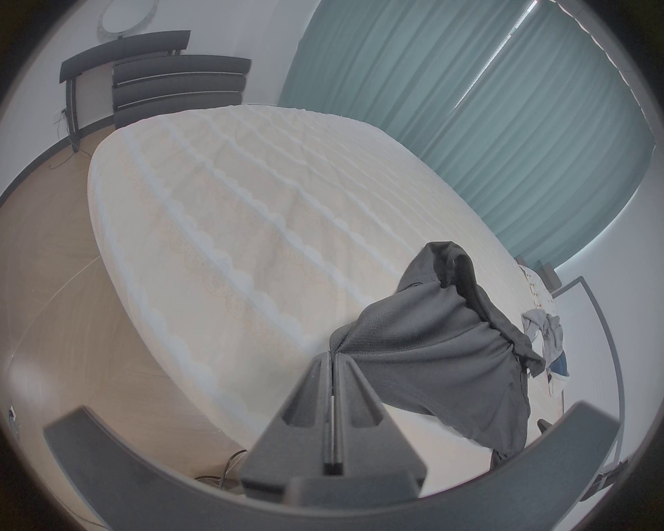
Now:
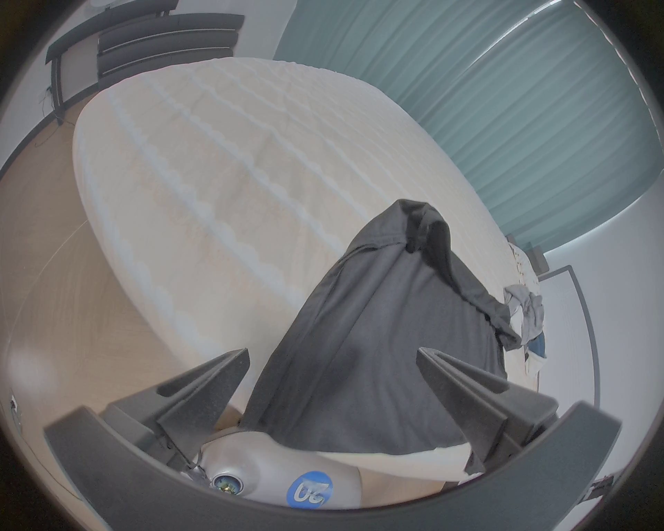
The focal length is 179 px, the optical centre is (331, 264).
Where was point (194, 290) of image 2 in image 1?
[241, 368]
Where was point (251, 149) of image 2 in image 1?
[281, 209]
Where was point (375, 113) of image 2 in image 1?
[383, 156]
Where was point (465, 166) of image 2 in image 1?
[468, 194]
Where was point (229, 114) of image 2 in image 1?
[253, 168]
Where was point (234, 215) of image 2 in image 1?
[273, 284]
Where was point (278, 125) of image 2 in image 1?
[302, 180]
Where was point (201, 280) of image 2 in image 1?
[247, 357]
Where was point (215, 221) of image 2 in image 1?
[255, 291]
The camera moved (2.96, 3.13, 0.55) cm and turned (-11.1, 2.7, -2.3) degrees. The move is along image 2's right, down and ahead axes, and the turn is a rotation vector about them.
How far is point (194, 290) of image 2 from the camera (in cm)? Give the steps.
Match in image 1: (241, 368)
Lens distortion: too large to triangulate
Estimated depth ≈ 11.6 cm
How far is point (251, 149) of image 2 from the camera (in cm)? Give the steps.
Match in image 1: (281, 209)
Lens distortion: too large to triangulate
Estimated depth ≈ 18.7 cm
